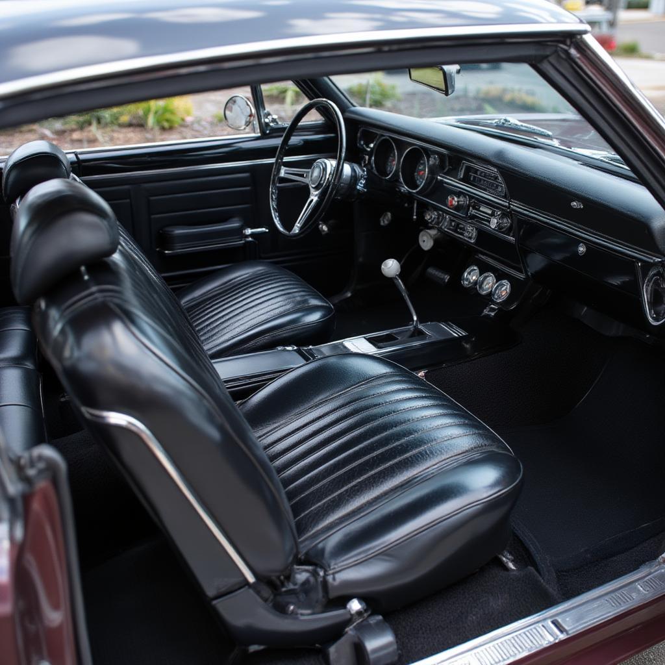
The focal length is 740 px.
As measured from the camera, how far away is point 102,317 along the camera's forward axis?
979 millimetres

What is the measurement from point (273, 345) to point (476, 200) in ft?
2.90

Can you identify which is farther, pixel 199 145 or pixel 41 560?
pixel 199 145

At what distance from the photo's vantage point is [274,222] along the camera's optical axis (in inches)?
122

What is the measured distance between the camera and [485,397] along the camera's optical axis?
248cm

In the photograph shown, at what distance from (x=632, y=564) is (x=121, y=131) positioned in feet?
10.3

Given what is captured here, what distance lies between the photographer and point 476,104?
308 centimetres

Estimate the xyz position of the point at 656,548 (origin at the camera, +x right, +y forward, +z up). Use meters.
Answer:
(0.83, 1.89, -0.55)

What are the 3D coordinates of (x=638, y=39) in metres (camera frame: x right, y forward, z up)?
(6.65, 16.06, 6.38)

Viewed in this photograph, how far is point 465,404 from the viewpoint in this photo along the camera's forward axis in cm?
246

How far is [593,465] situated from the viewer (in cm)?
228

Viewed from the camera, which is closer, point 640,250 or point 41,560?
point 41,560

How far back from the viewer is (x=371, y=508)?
1380mm

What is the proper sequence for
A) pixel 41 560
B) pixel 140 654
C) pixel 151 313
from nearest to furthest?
pixel 41 560 → pixel 151 313 → pixel 140 654

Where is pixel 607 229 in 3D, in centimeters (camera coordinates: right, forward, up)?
(73, 195, 27)

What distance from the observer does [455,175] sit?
266 cm

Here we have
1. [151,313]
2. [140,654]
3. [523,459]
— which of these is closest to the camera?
[151,313]

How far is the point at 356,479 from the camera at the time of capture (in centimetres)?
146

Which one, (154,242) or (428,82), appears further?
(154,242)

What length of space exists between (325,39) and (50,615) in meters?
0.83

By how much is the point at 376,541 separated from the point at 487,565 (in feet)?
1.34

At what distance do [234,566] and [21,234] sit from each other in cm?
60

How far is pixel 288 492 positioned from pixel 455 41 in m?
0.90
